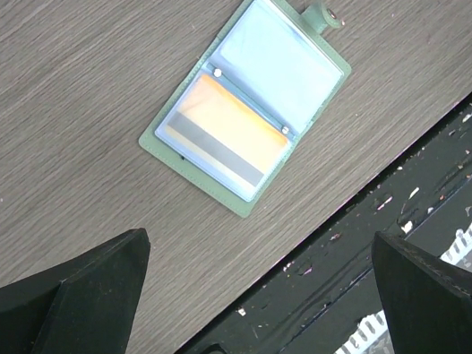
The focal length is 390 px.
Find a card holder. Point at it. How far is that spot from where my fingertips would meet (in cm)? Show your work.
Where the fingertips would meet: at (257, 237), depth ≈ 14.9 cm
Card holder: at (233, 121), depth ≈ 30.4 cm
Ahead = object depth - fingertip depth = 30.4 - 14.9 = 15.5 cm
Right of the fingertips ≈ -2.2 cm
Down from the fingertips ≈ -7.1 cm
Straight-line distance = √(ahead² + right² + down²) = √(15.5² + (-2.2)² + (-7.1)²) = 17.2 cm
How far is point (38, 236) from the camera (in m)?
0.28
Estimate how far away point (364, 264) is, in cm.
36.8
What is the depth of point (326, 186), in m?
0.34
